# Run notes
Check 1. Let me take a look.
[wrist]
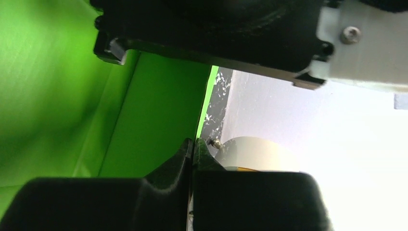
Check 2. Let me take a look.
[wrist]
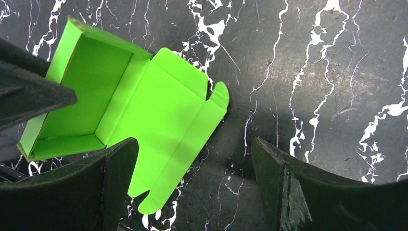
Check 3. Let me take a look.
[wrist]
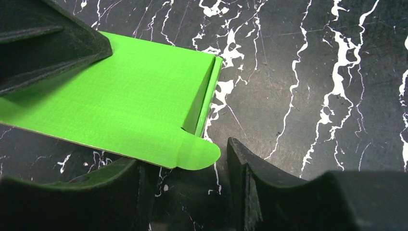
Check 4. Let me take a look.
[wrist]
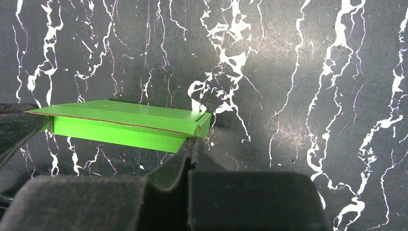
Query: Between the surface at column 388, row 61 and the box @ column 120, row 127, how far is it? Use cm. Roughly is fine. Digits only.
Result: 25
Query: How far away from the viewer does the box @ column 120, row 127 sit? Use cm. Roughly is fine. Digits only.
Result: 16
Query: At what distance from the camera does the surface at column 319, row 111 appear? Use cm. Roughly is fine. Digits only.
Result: 22
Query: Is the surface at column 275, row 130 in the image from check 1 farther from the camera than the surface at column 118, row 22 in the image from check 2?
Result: yes
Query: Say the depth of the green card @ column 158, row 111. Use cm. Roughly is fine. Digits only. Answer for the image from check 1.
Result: 17
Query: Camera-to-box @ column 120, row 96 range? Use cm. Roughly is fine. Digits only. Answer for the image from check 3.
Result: 13
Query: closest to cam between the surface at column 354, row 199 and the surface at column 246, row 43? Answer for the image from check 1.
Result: surface at column 246, row 43
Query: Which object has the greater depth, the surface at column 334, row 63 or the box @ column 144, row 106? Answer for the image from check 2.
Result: box @ column 144, row 106
